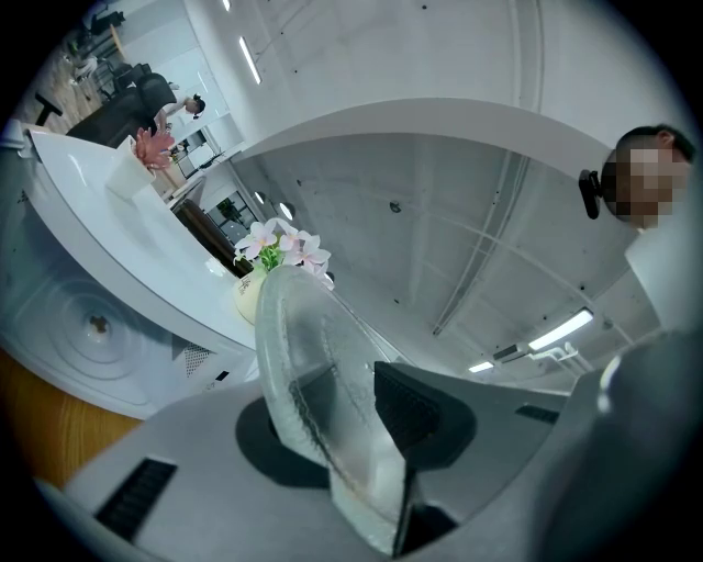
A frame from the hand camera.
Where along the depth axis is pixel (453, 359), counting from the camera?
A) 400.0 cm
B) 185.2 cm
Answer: A)
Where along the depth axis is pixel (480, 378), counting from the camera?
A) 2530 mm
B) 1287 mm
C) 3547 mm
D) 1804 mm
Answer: C)
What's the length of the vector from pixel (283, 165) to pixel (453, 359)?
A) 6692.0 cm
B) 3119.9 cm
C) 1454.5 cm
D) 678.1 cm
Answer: D)
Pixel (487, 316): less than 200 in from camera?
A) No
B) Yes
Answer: B)
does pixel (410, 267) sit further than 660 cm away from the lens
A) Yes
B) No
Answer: B)
